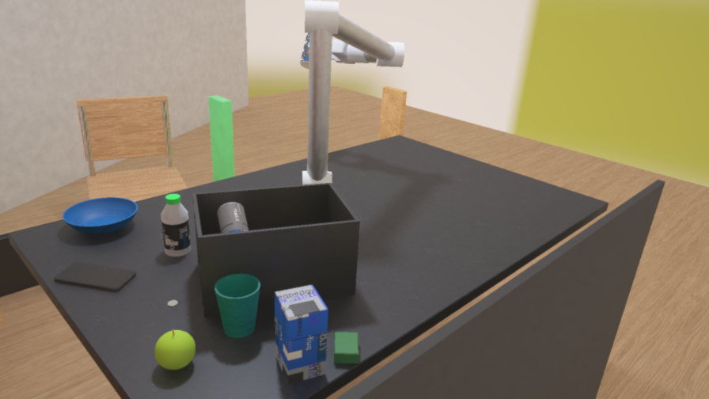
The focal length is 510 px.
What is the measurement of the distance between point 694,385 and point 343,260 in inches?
75.42

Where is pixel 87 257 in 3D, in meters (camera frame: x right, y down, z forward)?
(-0.590, 0.129, 1.136)

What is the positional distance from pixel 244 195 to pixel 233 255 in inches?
7.94

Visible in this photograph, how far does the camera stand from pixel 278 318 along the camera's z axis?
0.830 m

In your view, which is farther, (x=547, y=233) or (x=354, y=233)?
(x=547, y=233)

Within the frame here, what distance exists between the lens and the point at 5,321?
2.257m

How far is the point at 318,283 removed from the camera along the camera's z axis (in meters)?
1.020

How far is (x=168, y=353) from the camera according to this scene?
0.809m

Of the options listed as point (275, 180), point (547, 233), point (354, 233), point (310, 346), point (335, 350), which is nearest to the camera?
point (310, 346)

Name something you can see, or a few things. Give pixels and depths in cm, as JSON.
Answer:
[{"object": "bottle", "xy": [176, 227], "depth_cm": 113.3}, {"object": "box", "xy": [301, 333], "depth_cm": 79.2}, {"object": "block", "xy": [346, 347], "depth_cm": 87.6}, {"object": "cup", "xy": [240, 308], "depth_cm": 88.5}]

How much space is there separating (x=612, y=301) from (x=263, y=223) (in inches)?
41.16

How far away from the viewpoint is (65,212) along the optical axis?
4.056 feet

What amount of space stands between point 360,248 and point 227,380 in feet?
1.635

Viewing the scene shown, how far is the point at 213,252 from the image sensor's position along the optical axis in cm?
91.9

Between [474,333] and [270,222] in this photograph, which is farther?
[270,222]

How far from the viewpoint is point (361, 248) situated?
124.2 centimetres

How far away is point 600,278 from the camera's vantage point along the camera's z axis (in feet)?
4.313

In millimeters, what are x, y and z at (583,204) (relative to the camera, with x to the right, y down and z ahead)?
(696, 16, 1563)
